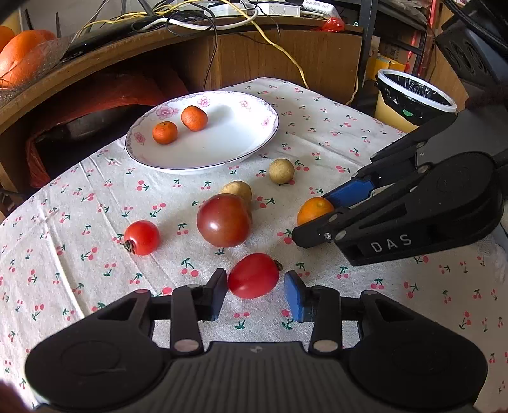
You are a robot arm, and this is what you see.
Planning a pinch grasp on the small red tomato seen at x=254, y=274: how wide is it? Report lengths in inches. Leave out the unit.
1.3
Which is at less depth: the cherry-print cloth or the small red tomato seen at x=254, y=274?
small red tomato
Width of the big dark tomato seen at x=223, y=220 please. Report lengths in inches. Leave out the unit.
1.5
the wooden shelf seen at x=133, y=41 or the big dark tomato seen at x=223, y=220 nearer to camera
big dark tomato
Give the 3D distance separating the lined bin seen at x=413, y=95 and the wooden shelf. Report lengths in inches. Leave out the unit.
23.4
